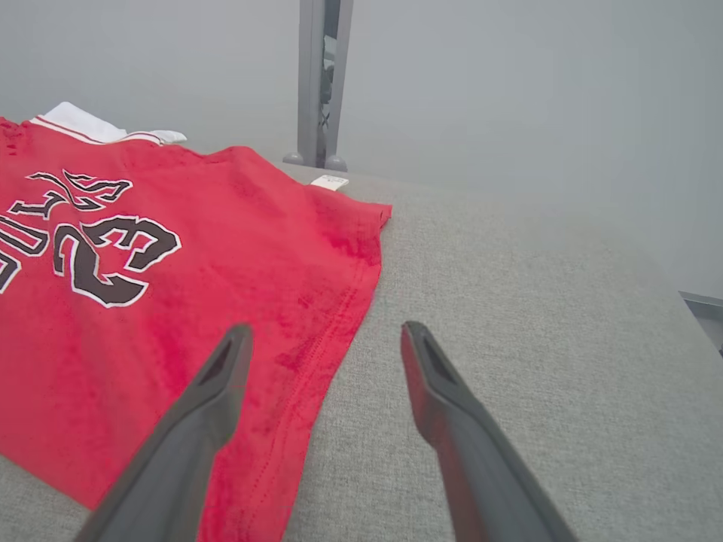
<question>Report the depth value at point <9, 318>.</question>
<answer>Around 19.0 cm</answer>
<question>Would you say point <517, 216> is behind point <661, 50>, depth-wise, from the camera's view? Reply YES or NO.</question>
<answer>NO</answer>
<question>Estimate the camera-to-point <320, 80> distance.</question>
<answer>Around 60.3 cm</answer>
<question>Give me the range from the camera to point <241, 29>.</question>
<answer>Around 54.8 cm</answer>
